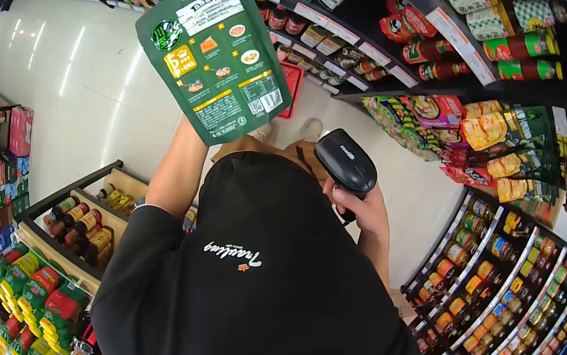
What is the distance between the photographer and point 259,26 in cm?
28.9

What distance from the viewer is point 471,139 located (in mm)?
417

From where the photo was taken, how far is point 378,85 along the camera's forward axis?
31.21 inches

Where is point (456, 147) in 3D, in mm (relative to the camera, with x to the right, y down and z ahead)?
(694, -107, 720)

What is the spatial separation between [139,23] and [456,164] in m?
1.023

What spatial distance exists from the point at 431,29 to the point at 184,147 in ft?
1.995

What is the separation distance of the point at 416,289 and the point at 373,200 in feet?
6.326

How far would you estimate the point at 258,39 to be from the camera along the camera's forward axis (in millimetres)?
294

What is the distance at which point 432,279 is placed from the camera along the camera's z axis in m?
1.542

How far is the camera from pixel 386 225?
353mm

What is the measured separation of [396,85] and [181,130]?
27.57 inches

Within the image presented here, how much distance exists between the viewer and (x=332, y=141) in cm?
32.2

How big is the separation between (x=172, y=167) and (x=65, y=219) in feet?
2.359

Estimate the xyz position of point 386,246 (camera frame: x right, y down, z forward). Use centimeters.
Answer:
(18.5, 12.4, 36.9)

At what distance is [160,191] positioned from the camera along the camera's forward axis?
1.167ft

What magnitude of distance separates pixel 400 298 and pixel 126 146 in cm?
202.3

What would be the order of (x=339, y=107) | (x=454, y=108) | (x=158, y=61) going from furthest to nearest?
(x=339, y=107)
(x=454, y=108)
(x=158, y=61)

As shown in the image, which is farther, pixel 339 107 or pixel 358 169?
pixel 339 107

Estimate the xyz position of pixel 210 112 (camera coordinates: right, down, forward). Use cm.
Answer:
(-11.2, -10.0, 33.2)

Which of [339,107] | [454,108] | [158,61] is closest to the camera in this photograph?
[158,61]

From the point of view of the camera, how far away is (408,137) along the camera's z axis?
919 millimetres

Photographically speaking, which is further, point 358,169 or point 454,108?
point 454,108
